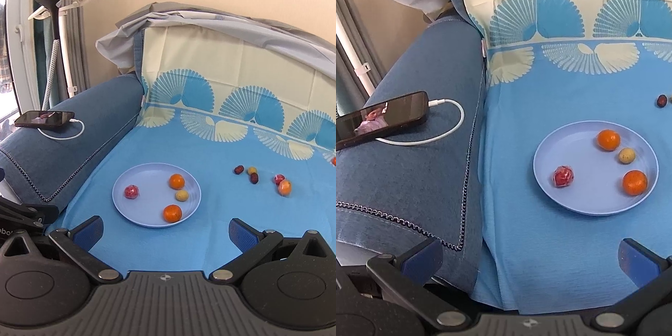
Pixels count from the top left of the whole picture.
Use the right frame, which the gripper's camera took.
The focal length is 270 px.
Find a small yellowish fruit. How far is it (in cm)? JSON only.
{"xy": [626, 155], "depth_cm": 41.8}
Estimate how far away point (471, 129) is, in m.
0.481
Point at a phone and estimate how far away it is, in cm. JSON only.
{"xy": [374, 121], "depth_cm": 31.5}
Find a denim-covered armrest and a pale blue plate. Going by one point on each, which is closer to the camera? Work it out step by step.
Denim-covered armrest: pixel (405, 164), depth ≈ 29.3 cm
Pale blue plate: pixel (550, 164), depth ≈ 44.1 cm
Depths: 29.3 < 44.1
Closer: denim-covered armrest
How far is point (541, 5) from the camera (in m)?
0.629
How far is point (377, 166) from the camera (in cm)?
28.0
